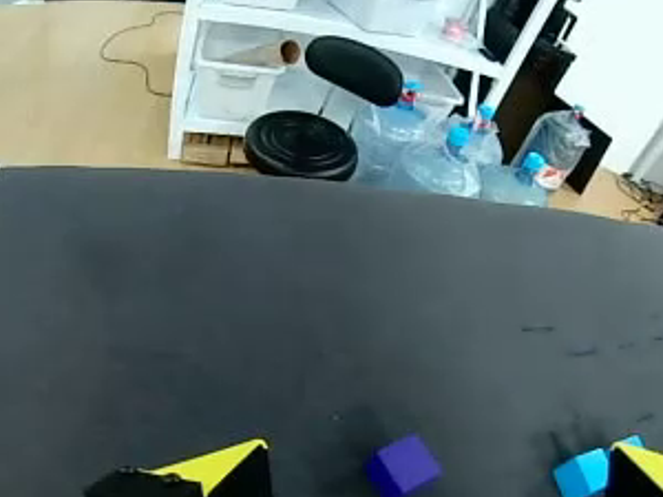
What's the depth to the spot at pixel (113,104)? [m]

The camera is 1.789m from the spot at pixel (113,104).

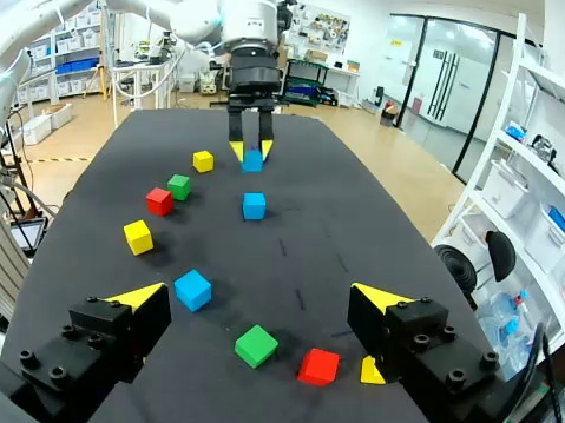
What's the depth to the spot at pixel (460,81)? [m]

The camera is 2.607m from the spot at pixel (460,81).

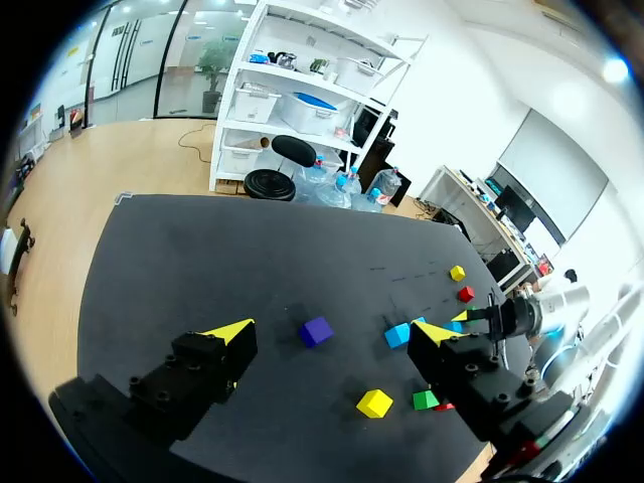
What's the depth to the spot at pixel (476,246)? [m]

The camera is 2.813m from the spot at pixel (476,246).

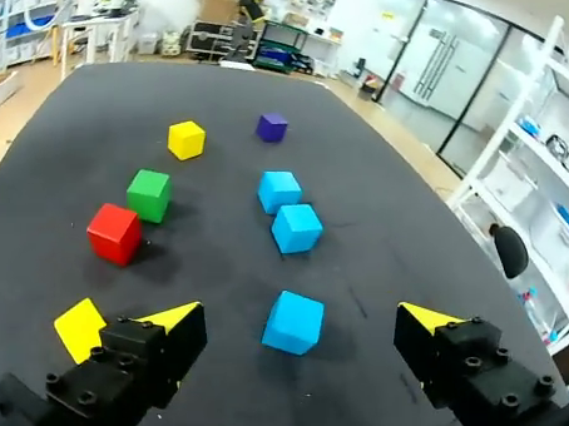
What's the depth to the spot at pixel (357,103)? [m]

The camera is 3.514m from the spot at pixel (357,103).

